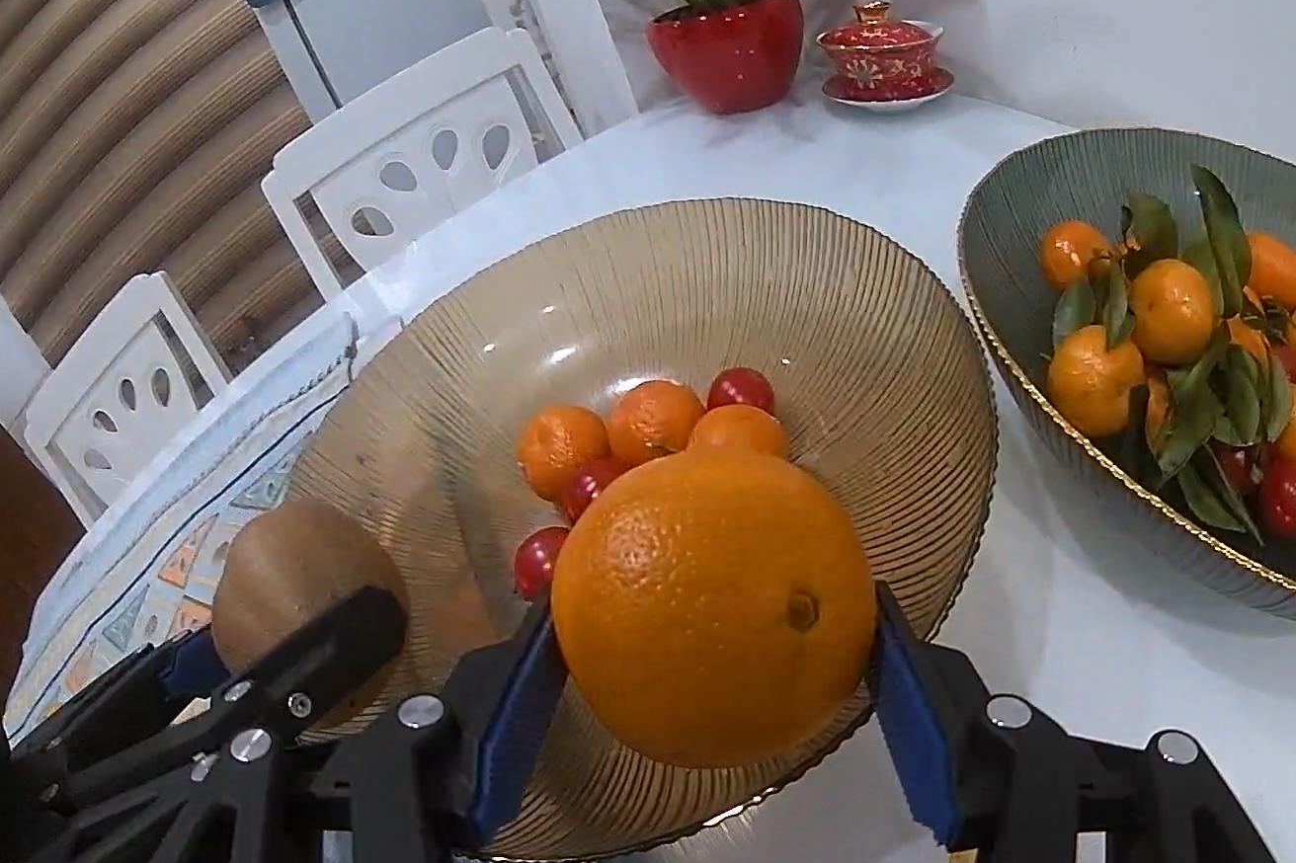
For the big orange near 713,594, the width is 5.6 centimeters.
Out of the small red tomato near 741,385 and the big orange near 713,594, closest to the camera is the big orange.
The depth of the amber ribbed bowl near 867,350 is 23.1 centimeters.
